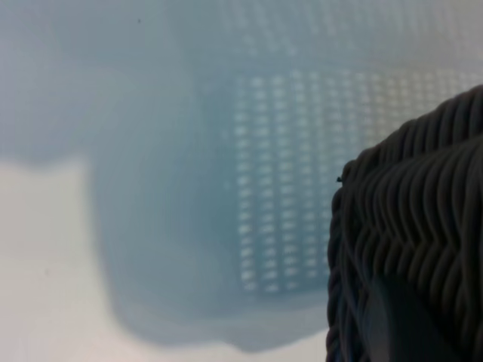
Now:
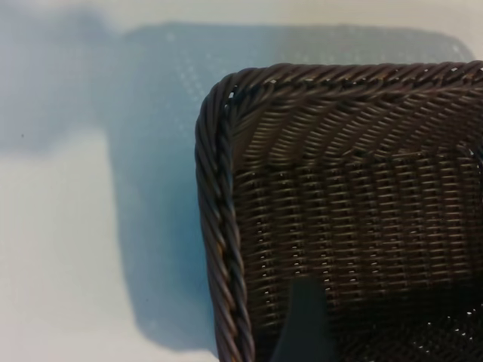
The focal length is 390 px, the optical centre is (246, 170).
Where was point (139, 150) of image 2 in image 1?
[268, 95]
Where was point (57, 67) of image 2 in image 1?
out of view
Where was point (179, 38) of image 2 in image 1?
out of view
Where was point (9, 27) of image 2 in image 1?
out of view
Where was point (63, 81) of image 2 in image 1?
out of view
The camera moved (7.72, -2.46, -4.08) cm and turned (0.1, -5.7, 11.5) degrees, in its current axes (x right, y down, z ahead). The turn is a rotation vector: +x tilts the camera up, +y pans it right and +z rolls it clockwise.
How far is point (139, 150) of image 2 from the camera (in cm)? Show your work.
Same point in image 1: (268, 95)
Lens distortion: small
Without the rotation = (268, 95) rotated by (-0.1, 5.7, -11.5) degrees = (291, 88)
Shift in x = 291 - 139 = 152 px
Pixels from centre = 291 - 246 = 45 px
Depth = (focal length * move right - pixels from centre * move ahead) / shift = (390 * 7.72 - 45 * (-4.08)) / 152 = (3010.8 - (-183.6)) / 152 = 3194.4 / 152 = 21.0 cm
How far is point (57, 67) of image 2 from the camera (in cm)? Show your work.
Same point in image 1: out of view, so can't triangulate
Estimated depth ≈ 20.0 cm
